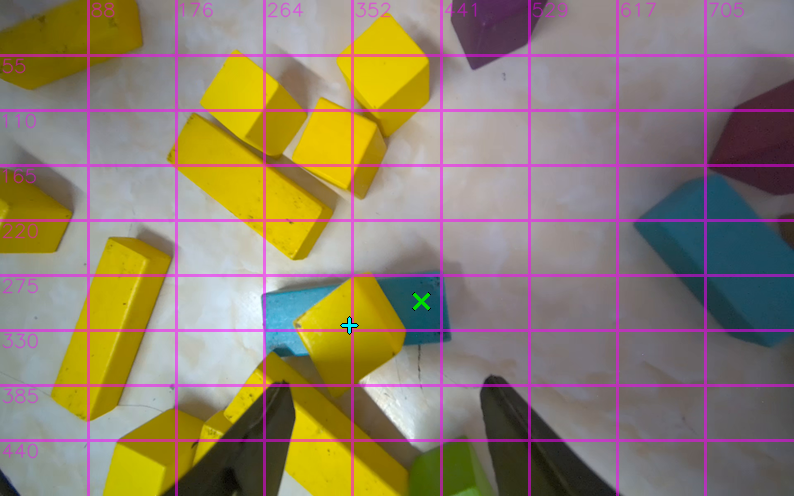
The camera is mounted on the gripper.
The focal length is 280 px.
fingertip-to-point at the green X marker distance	4.2 cm
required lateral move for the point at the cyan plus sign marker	left
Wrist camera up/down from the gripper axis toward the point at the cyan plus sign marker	up
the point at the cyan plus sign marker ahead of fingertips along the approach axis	1.5 cm
